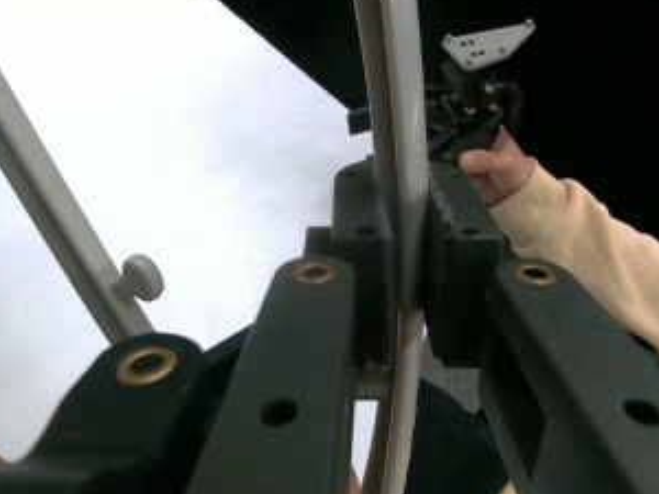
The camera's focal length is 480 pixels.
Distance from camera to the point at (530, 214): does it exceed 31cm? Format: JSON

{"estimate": true}

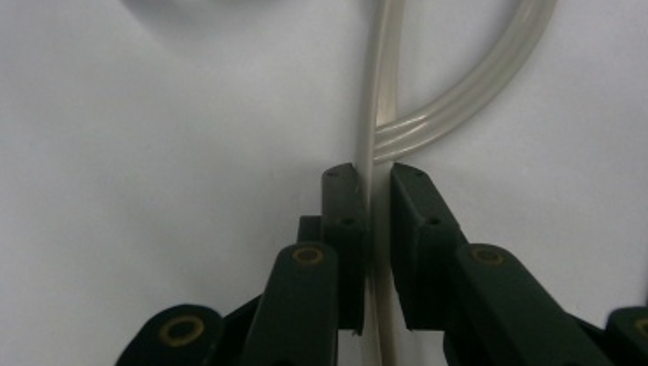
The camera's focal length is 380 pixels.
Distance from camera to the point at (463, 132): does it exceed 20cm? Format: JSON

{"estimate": false}

